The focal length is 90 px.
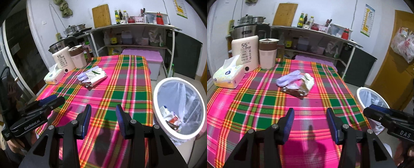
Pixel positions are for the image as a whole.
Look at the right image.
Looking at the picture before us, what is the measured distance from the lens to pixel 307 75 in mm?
303

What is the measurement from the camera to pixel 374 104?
1.261ft

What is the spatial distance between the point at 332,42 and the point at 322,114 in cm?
103.9

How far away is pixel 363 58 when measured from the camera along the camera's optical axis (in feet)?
3.936

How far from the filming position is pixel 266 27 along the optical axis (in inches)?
11.90

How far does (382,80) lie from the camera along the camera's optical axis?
117.1 centimetres

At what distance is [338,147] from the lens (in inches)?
5.83

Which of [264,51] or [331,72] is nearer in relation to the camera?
[264,51]

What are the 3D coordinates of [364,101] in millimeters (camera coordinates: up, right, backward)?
(-99, 313, -416)

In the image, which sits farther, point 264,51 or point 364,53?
point 364,53

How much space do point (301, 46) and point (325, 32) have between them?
0.417 metres

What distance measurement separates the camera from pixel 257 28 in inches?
10.48

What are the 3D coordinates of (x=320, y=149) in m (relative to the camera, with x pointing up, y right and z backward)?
(-0.139, 0.021, -0.140)

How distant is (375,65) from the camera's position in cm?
124.4

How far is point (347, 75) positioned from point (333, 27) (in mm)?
837

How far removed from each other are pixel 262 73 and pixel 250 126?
23.5 cm

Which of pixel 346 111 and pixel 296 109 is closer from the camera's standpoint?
pixel 296 109
